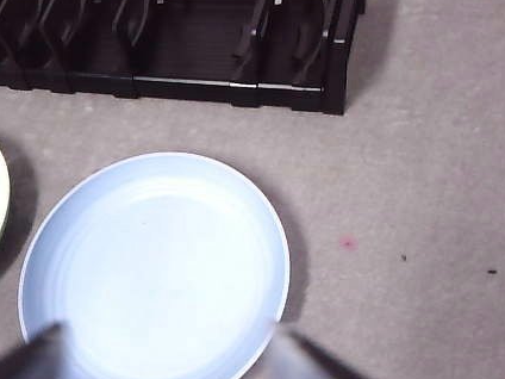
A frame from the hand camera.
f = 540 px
Is the blue plate near (157, 281) within a radius of 19 centimetres around the gripper fingertips? Format: JSON
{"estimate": false}
